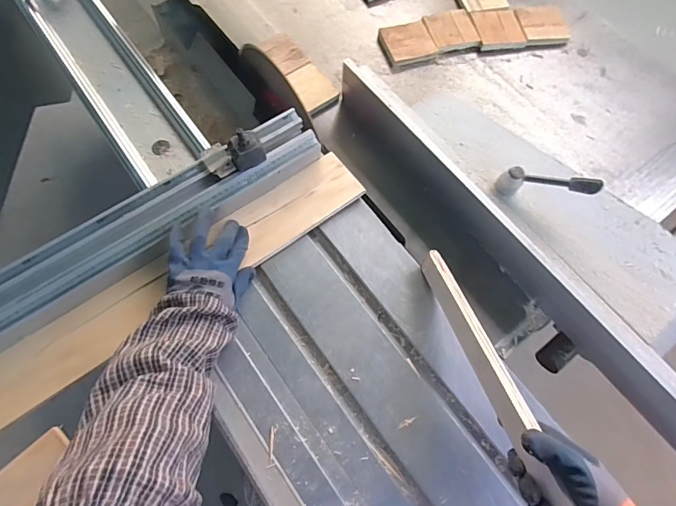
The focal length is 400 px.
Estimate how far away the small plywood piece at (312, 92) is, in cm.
71.4
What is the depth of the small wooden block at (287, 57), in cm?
73.7
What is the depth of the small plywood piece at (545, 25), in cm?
76.1
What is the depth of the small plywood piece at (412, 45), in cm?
75.7
